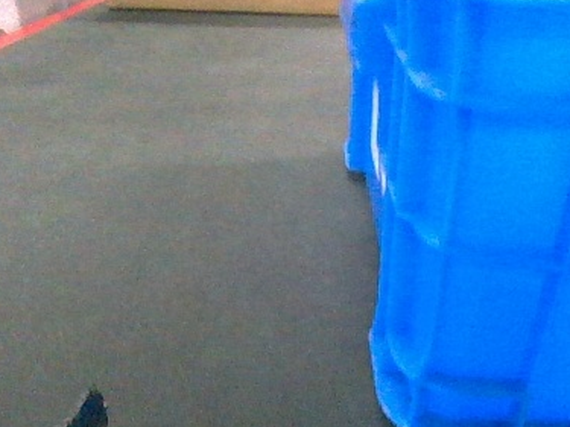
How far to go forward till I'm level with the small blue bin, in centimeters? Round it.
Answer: Roughly 9 cm ahead of the tips.
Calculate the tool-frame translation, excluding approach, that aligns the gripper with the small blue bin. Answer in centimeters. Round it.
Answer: 6 cm right and 1 cm up should do it.
